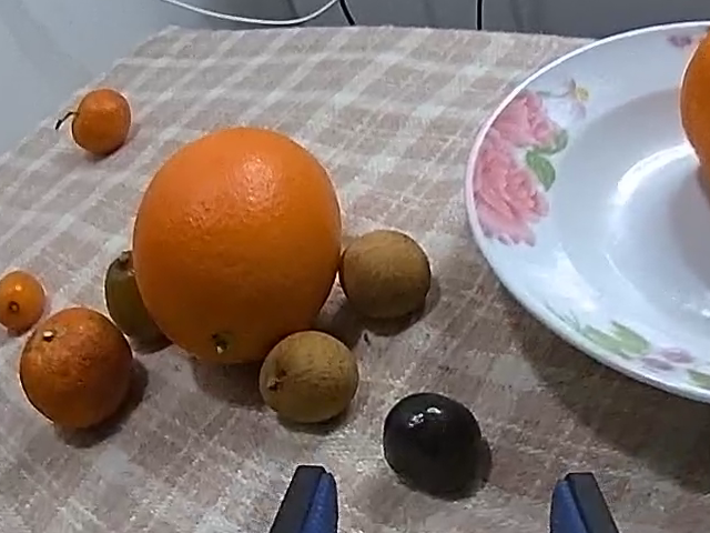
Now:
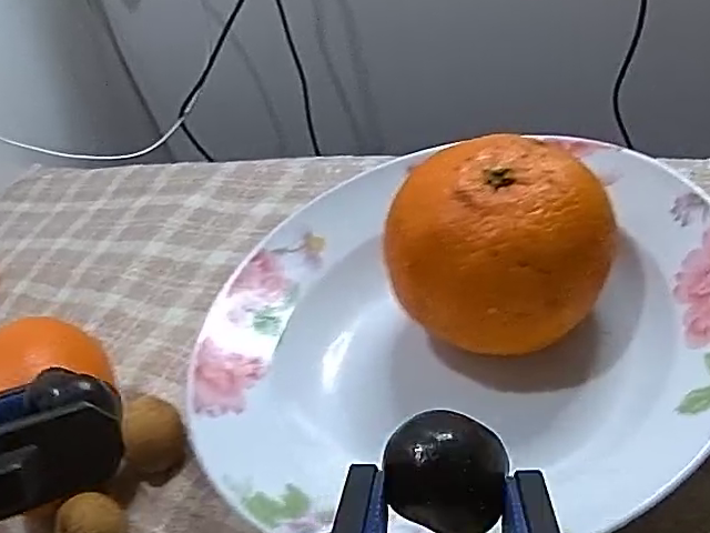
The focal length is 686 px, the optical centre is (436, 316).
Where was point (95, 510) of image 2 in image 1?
[325, 352]
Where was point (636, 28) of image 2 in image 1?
out of view
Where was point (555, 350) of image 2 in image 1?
out of view
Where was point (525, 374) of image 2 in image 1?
out of view
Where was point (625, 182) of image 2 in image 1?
out of view
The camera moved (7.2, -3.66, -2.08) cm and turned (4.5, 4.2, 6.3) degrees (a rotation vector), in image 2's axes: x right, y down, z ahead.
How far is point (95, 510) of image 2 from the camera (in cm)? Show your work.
Same point in image 1: (325, 352)
Lens distortion: too large to triangulate
Depth by eye ≈ 19.9 cm
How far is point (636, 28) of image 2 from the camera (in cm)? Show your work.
Same point in image 1: out of view, so can't triangulate
Depth by eye ≈ 39.0 cm
